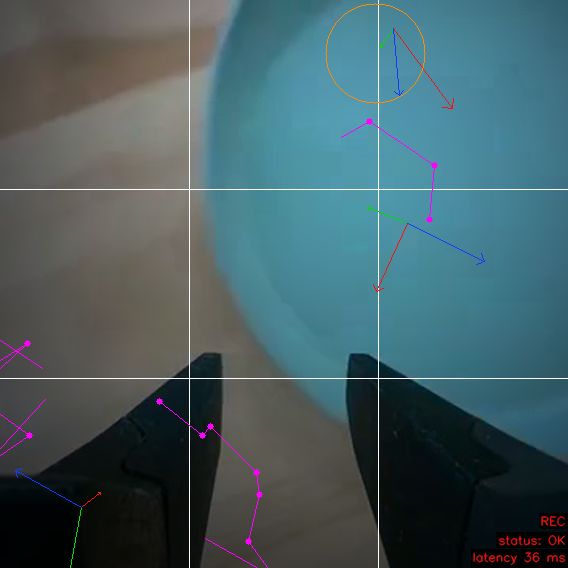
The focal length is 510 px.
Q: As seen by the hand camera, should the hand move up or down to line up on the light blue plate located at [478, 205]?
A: up
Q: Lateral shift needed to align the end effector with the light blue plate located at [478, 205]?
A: right by 66 millimetres
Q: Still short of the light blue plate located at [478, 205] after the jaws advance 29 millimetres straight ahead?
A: yes
